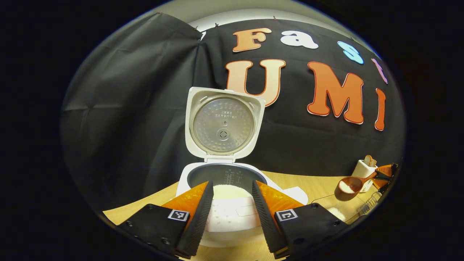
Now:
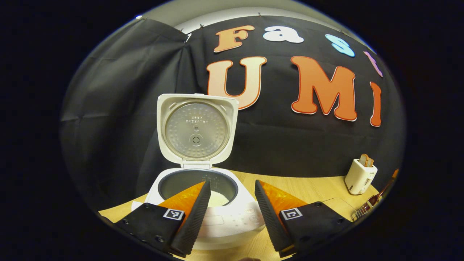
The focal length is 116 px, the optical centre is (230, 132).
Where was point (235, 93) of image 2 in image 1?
[255, 92]
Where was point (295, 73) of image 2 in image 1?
[311, 77]
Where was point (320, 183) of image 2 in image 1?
[328, 181]
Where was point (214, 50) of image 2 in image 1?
[233, 49]
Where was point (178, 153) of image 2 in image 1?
[203, 147]
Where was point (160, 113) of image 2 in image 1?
[190, 105]
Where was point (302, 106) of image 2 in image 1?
[317, 108]
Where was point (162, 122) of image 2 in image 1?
[191, 115]
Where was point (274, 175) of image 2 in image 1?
[285, 173]
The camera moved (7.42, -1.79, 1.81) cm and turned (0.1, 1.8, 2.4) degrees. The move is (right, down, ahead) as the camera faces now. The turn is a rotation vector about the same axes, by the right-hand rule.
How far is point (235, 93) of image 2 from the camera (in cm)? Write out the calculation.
In image 1: (255, 92)
Lens distortion: too large to triangulate
Estimated depth ~ 52.9 cm
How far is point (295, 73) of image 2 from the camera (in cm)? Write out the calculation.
In image 1: (311, 77)
Lens distortion: too large to triangulate
Estimated depth ~ 38.2 cm
